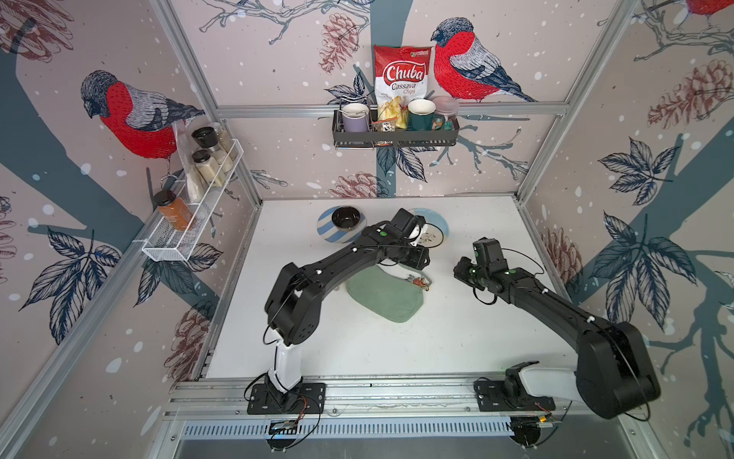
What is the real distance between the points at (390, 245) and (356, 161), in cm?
61.8
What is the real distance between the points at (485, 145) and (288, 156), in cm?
79.1
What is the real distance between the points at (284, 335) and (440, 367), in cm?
52.1
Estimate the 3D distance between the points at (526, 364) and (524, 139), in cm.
82.4
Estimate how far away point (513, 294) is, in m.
0.602
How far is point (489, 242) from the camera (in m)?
0.695
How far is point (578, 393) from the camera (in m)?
0.464
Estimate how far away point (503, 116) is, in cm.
101.3
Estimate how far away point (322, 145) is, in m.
1.096
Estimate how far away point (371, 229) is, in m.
0.654
